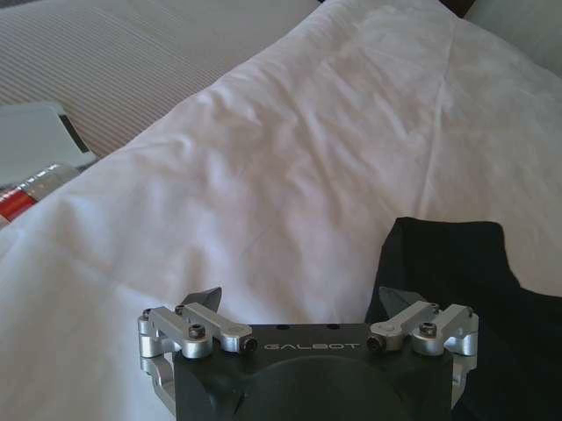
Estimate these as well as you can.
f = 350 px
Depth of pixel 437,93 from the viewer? 0.631 m
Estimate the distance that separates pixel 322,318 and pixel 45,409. 0.171 m
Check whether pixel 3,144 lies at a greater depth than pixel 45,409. Yep
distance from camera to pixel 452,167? 0.476 m
